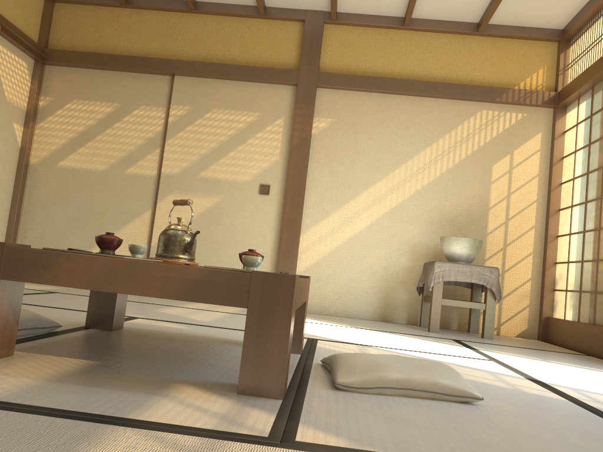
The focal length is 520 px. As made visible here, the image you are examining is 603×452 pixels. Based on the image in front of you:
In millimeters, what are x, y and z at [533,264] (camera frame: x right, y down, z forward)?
(2196, 365, 4935)

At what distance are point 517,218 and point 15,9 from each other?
5.18 metres

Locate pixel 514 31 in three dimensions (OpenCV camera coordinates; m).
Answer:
(2.08, -1.90, 5.09)

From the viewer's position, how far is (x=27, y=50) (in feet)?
16.8

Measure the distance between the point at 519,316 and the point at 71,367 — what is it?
14.2ft

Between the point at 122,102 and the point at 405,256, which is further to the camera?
the point at 122,102

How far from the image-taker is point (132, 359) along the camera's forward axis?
180cm

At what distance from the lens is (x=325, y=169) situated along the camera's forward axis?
5.14 meters

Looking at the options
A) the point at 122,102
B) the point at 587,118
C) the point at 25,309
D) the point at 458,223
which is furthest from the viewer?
the point at 122,102

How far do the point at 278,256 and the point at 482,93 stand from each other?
2.53 metres

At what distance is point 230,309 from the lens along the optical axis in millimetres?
4293

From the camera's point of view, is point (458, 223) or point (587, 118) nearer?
point (587, 118)

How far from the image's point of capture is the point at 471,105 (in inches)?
202

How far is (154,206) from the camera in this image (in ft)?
17.1

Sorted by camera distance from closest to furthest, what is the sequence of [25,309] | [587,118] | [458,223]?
[25,309] → [587,118] → [458,223]

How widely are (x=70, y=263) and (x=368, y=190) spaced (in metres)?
3.83

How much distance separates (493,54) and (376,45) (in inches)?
45.2

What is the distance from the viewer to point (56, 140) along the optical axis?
536 cm

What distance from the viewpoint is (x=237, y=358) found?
205 cm

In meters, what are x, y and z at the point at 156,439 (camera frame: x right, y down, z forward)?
(-0.29, 0.42, 1.03)

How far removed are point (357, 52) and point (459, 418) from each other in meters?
4.40

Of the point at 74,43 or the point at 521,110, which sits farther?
the point at 74,43

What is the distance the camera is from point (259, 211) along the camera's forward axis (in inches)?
202
